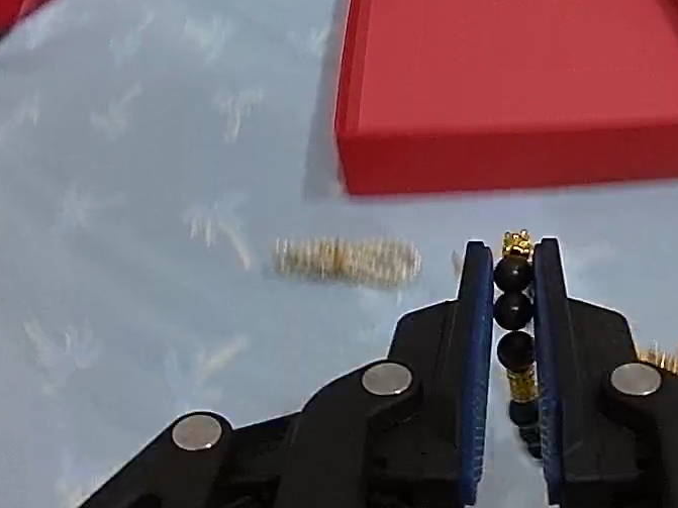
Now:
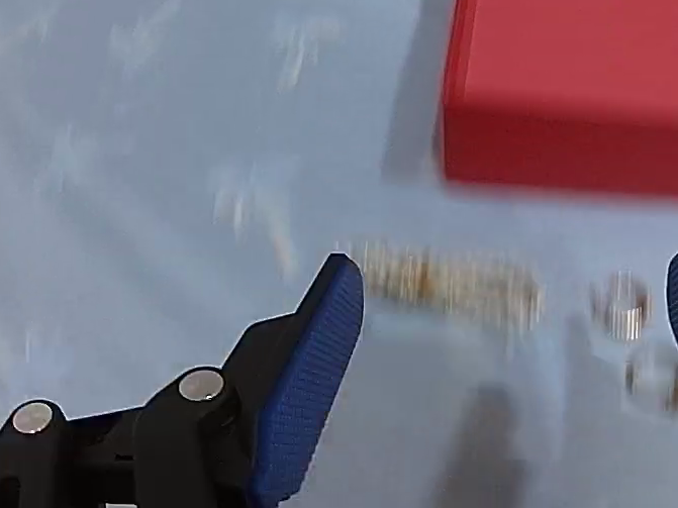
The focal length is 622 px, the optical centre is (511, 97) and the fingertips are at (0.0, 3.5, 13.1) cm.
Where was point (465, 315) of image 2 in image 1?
[367, 279]
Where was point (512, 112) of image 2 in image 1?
[392, 138]
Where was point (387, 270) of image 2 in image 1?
[312, 256]
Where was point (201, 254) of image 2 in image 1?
[184, 264]
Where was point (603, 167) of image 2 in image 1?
[456, 170]
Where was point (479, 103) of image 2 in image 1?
[368, 135]
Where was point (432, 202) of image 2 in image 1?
[341, 210]
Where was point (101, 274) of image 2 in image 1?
[115, 288]
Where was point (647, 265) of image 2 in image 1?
[497, 235]
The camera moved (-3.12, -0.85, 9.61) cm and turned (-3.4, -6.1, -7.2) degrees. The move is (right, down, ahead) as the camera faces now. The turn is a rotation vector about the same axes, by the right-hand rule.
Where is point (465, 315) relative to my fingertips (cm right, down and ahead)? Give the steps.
In image 1: (367, 279)
Lens distortion: small
With the camera's turn undone = (367, 279) rotated by (3.4, 6.1, 7.2) degrees = (418, 222)
Parallax in y = 222 - 315 = -93 px
Pixels from centre = 222 - 97 = 125 px
Depth = (focal length * move down - pixels from centre * move ahead) / parallax = (622 * (-0.85) - 125 * 9.61) / (-93) = (-528.7 - 1201.25) / (-93) = -1729.95 / (-93) = 18.6 cm
Right of the camera ≈ -1.4 cm
Down from the camera ≈ 6.9 cm
From the fingertips = (right, down, depth) - fingertips = (-1.4, 6.9, 18.6) - (0.0, 3.5, 13.1) = (-1.4, 3.4, 5.5) cm
Between the fingers? no
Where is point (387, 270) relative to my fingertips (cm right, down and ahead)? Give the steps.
In image 1: (312, 256)
Lens distortion: large, but it mostly cancels out here
With the camera's turn undone = (312, 256) rotated by (3.4, 6.1, 7.2) degrees = (369, 192)
Parallax in y = 192 - 270 = -78 px
Pixels from centre = 192 - 97 = 95 px
Depth = (focal length * move down - pixels from centre * move ahead) / parallax = (622 * (-0.85) - 95 * 9.61) / (-78) = (-528.7 - 912.95) / (-78) = -1441.65 / (-78) = 18.5 cm
Right of the camera ≈ -3.9 cm
Down from the camera ≈ 5.4 cm
From the fingertips = (right, down, depth) - fingertips = (-3.9, 5.4, 18.5) - (0.0, 3.5, 13.1) = (-3.9, 1.9, 5.4) cm
Between the fingers? no
